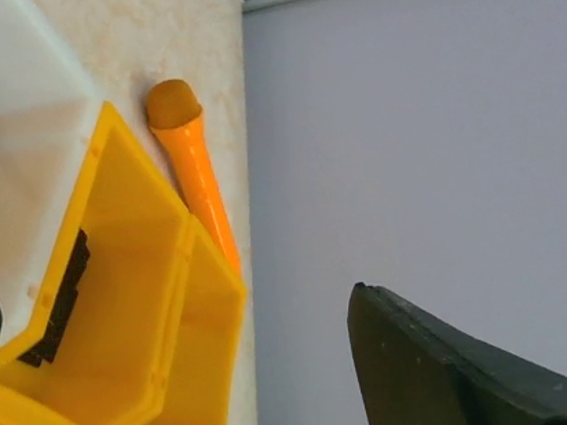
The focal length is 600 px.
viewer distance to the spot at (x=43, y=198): 28.0 cm
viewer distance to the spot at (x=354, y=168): 78.1 cm
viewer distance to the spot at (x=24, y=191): 28.8 cm
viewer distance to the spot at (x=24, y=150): 30.7 cm
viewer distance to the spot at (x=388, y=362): 12.7 cm
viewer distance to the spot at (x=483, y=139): 73.9 cm
